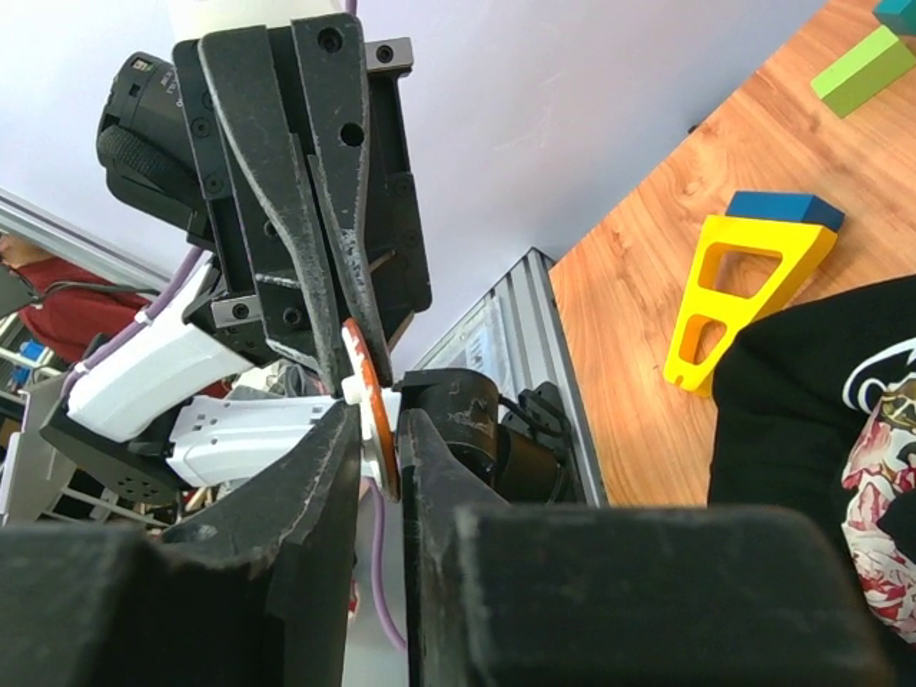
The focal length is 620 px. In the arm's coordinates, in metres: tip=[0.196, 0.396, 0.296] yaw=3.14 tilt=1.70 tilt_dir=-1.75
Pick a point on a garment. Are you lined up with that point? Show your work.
Garment: at (846, 364)
Spot straight below the gripper: (380, 414)
Offset right in the picture ≈ 0.062 m
Offset up in the picture ≈ 0.112 m
Picture right, in the arm's axes = (cos(yaw), sin(yaw)) = (cos(3.14), sin(3.14)) = (-1.000, 0.002)
Picture up, in the arm's axes = (-sin(yaw), cos(yaw)) = (-0.002, -1.000)
Move = offset right · picture right + offset up · picture up = 0.062 · (-1.000, 0.002) + 0.112 · (-0.002, -1.000) = (-0.062, -0.112) m
Goal = tip + move = (0.196, 0.396) + (-0.062, -0.112) = (0.134, 0.284) m
Distance to move = √((-0.062)² + (-0.112)²) = 0.128 m
Lined up (within 0.02 m)? 0.128 ≥ 0.02, so no
